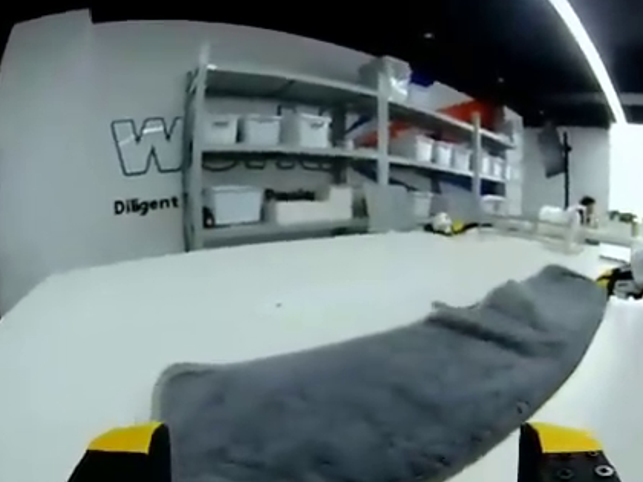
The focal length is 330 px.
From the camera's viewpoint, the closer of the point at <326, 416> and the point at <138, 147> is the point at <326, 416>.
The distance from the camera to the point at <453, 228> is 1.26 metres.
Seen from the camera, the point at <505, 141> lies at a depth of 4.00 metres.
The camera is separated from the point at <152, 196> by 2.31 metres.
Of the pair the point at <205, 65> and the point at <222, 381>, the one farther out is the point at <205, 65>.
